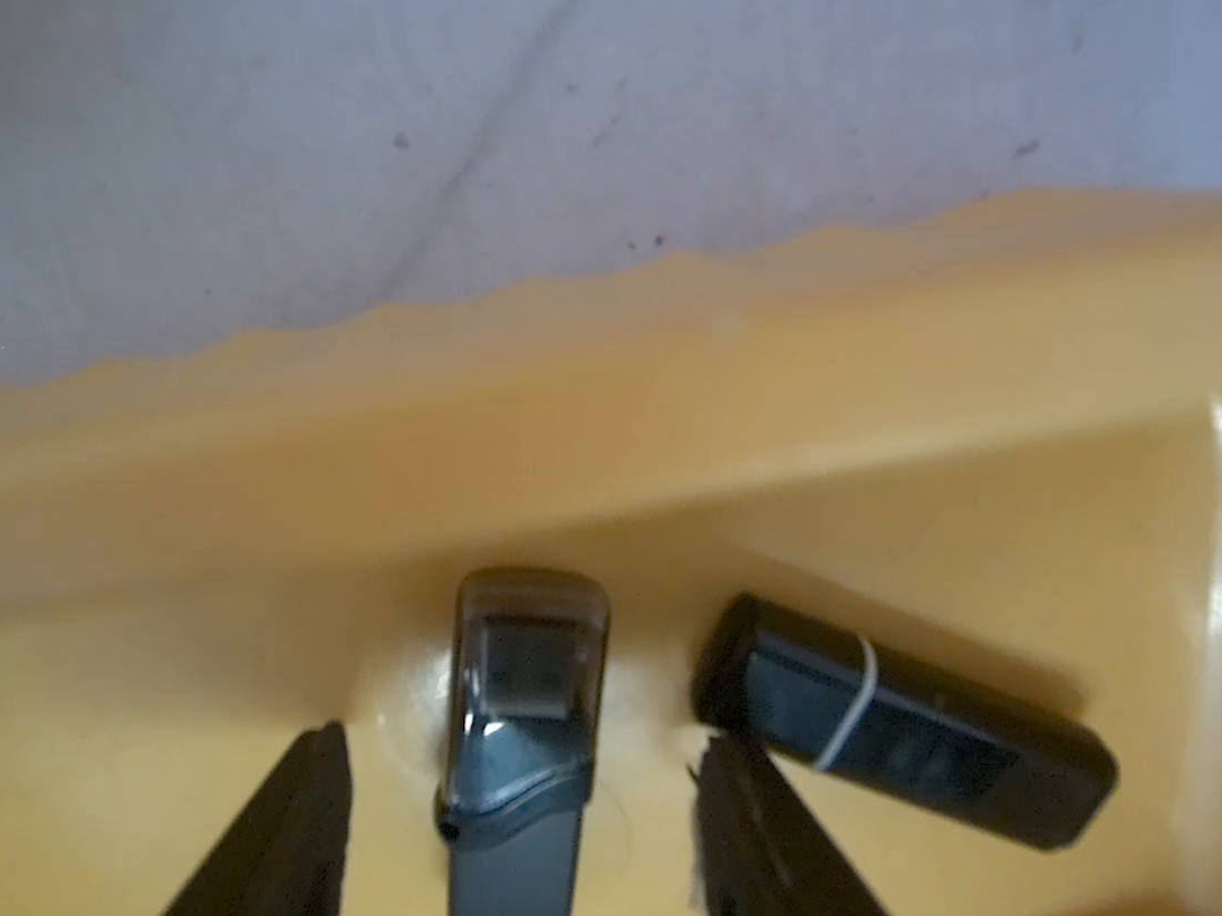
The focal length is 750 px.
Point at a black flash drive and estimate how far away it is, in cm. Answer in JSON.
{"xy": [907, 733], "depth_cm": 9.4}
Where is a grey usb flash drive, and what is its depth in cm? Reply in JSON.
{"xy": [512, 802], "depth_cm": 9.8}
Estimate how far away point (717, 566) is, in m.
0.097
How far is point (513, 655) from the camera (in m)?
0.093
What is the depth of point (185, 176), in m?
0.086
